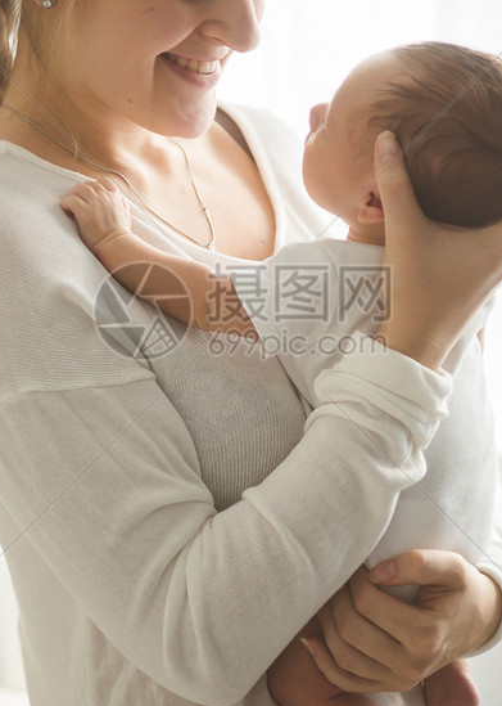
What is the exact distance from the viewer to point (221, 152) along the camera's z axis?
3.14 ft

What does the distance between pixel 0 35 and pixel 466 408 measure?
41 centimetres

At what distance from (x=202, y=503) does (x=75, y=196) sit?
0.65 feet

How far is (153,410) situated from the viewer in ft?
2.27

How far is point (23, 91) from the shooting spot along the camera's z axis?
32.5 inches

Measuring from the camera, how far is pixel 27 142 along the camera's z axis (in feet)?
2.57

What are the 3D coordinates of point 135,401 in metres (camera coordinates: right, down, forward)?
(-0.06, 0.03, 0.69)

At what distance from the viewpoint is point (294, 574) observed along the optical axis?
2.15ft

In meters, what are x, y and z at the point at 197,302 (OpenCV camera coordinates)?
(-0.03, -0.03, 0.73)

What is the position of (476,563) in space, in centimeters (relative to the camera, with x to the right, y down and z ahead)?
(14, 13, 82)

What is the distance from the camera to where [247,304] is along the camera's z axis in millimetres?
734

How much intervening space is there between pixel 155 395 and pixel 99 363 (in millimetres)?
36

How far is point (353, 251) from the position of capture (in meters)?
0.76

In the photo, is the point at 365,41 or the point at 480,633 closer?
the point at 480,633

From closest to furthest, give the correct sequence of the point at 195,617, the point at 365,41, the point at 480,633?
the point at 195,617 → the point at 480,633 → the point at 365,41

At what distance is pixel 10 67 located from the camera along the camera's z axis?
2.84ft

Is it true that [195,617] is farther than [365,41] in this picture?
No

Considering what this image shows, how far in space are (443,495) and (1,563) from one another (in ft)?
3.54

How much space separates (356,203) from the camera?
2.50 feet

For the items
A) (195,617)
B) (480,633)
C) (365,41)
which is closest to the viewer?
(195,617)

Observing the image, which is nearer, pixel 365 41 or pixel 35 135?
pixel 35 135

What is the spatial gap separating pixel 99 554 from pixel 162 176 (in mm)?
315

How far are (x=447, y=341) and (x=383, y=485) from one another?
92 mm
